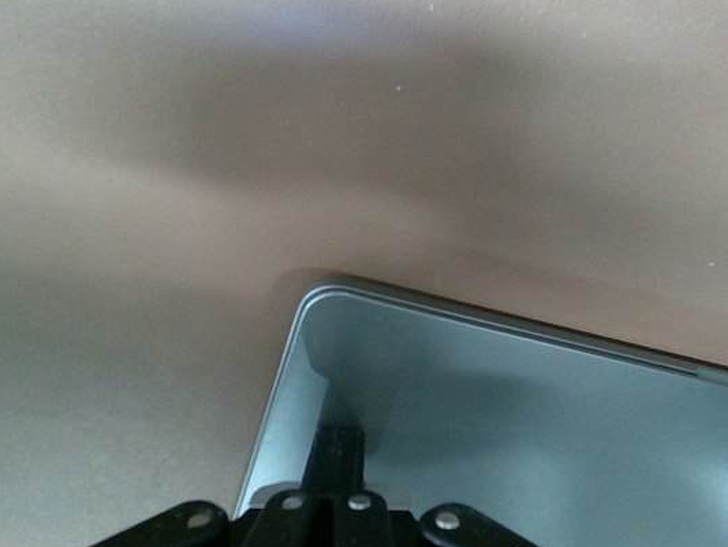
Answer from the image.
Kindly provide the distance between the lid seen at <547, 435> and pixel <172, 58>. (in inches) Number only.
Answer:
6.0
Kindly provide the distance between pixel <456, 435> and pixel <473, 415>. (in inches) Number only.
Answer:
0.4
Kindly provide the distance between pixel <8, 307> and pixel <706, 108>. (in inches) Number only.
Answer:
7.3
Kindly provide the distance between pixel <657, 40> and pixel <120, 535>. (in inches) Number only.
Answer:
6.2
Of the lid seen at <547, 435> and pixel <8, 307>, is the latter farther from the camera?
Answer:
no
